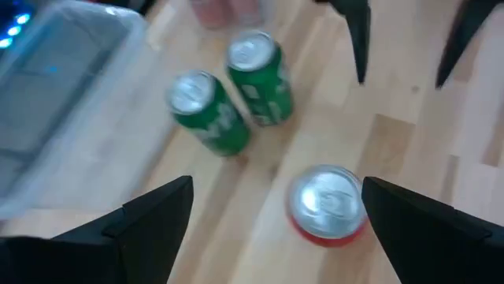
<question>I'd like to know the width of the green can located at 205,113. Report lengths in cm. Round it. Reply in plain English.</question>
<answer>Edge to edge, the green can located at 205,113 spans 6 centimetres.</answer>
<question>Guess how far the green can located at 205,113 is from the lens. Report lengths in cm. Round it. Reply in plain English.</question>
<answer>The depth of the green can located at 205,113 is 26 centimetres.</answer>
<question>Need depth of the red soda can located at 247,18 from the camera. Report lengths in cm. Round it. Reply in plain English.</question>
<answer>The distance from the camera to the red soda can located at 247,18 is 43 centimetres.</answer>
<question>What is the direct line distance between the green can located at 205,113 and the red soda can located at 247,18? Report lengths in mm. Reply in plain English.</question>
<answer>The vector from the green can located at 205,113 to the red soda can located at 247,18 has a length of 254 millimetres.</answer>
